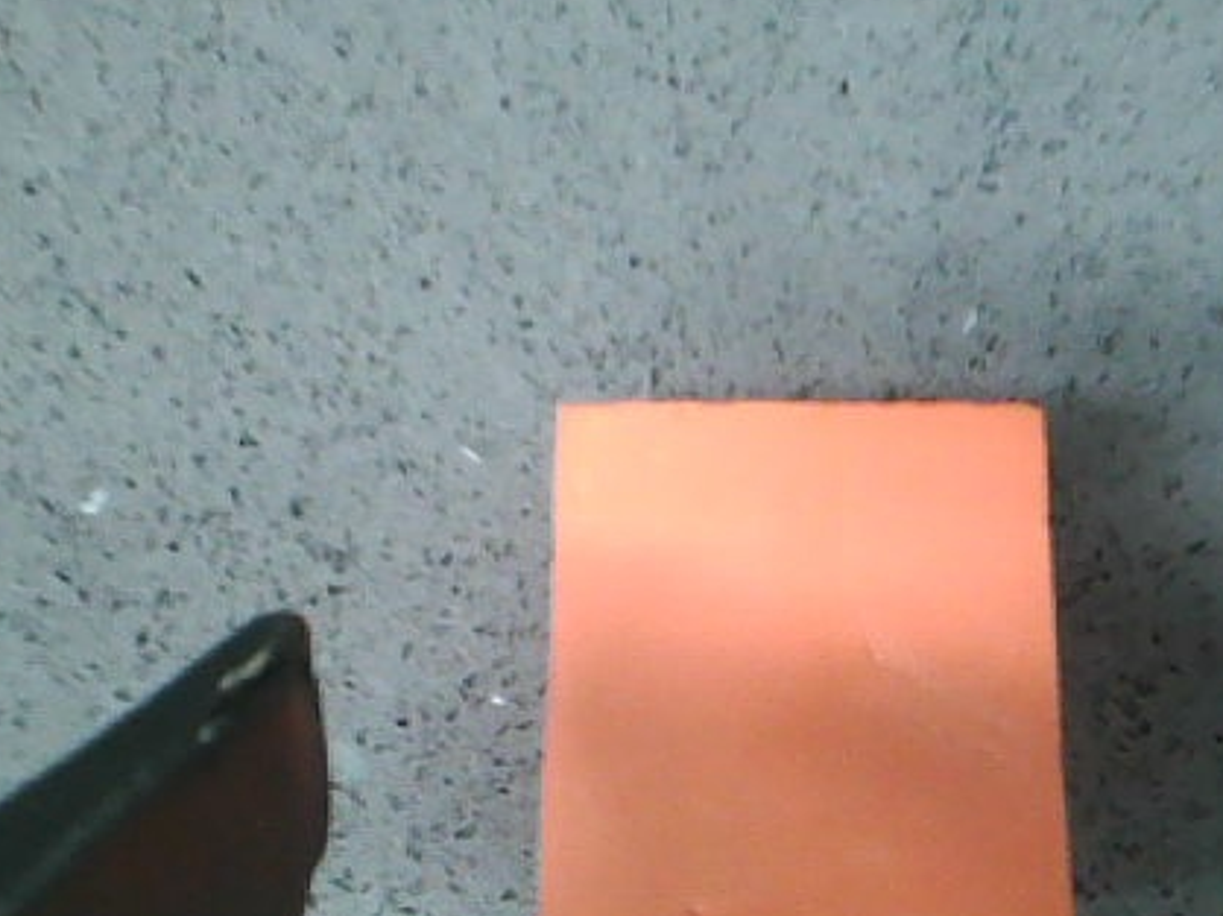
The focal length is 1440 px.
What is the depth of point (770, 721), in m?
0.16
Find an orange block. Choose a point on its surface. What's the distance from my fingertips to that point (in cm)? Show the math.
Where the fingertips would meet: pixel (823, 713), depth ≈ 11.7 cm
Orange block: pixel (806, 759), depth ≈ 16.2 cm
Forward = object depth - fingertip depth = 16.2 - 11.7 = 4.5 cm
Right of the fingertips ≈ -0.1 cm
Down from the fingertips ≈ 1.8 cm
Distance = √(forward² + right² + down²) = √(4.5² + (-0.1)² + 1.8²) = 4.8 cm
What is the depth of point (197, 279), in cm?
24.3
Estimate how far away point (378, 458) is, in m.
0.23
